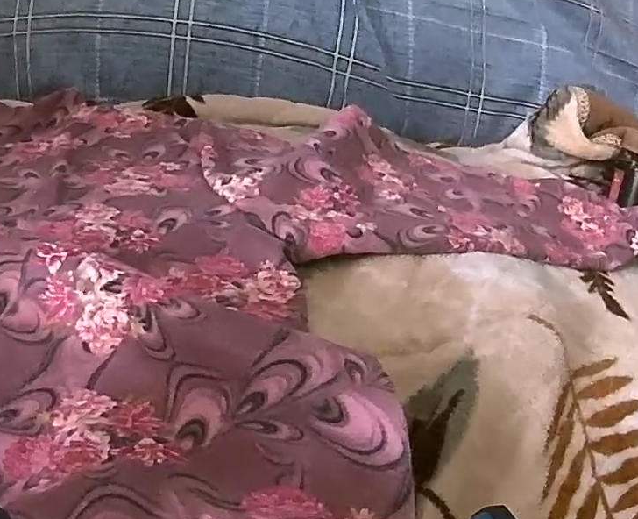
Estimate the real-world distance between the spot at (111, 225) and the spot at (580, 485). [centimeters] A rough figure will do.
28 centimeters
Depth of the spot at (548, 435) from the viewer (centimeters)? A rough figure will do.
23 centimeters
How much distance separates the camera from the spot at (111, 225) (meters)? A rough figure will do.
0.29 meters
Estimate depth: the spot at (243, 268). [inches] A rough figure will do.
11 inches
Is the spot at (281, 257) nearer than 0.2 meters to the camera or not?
no
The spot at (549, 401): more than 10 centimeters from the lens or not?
yes
